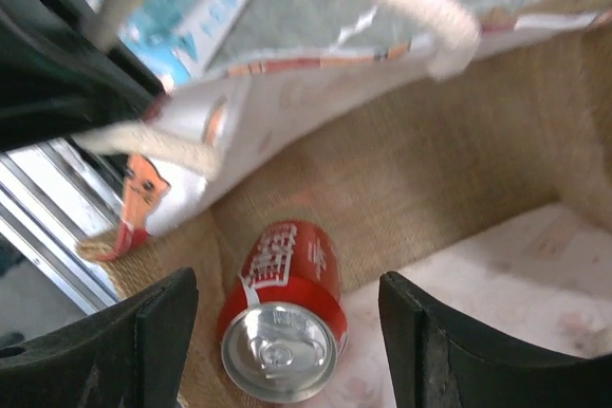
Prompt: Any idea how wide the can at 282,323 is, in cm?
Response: About 6.1 centimetres, judging by the image.

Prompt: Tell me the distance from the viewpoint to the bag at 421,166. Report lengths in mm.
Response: Around 274 millimetres.

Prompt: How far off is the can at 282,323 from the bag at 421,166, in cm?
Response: roughly 14.8 centimetres

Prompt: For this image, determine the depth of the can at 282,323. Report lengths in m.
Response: The camera is 0.188 metres from the can at 282,323.

